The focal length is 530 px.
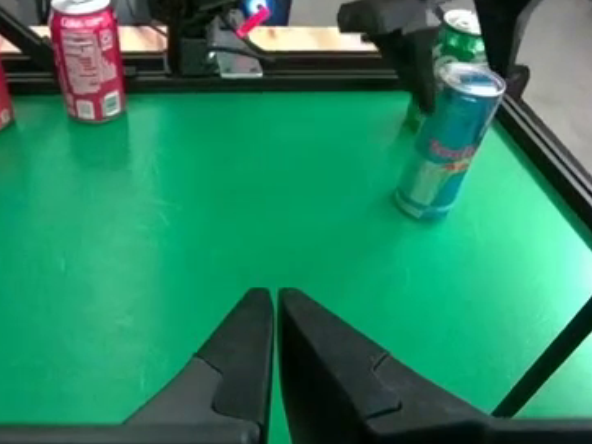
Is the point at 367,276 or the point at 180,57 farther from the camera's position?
the point at 180,57

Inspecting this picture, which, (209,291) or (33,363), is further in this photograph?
(209,291)

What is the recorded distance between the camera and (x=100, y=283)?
1.323 ft

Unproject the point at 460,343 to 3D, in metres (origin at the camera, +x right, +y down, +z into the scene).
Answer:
(0.123, 0.092, 0.417)

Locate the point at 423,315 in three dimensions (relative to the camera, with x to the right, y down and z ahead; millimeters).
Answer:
(98, 74, 431)

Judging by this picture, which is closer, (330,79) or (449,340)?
(449,340)

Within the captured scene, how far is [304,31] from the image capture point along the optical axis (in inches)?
30.70

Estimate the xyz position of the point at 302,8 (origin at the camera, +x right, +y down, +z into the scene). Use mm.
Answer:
(28, -1132, 2850)

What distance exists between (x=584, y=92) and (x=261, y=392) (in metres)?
2.88

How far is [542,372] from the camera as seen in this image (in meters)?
0.30

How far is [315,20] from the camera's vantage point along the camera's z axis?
2.76m

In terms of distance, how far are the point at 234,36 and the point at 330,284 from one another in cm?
36.0

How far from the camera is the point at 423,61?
395 millimetres

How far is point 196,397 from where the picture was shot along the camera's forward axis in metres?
0.06

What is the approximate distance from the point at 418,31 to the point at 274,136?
0.23 m

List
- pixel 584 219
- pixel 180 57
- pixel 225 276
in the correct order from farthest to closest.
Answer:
pixel 180 57 → pixel 584 219 → pixel 225 276

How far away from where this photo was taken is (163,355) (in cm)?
36.9

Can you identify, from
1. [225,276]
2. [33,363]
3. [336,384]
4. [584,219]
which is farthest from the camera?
[584,219]

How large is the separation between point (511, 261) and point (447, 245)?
0.182 ft

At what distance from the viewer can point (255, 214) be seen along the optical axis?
487 millimetres

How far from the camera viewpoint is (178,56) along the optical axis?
0.60 meters

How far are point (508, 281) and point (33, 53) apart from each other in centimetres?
53.0

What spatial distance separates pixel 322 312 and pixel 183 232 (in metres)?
0.38
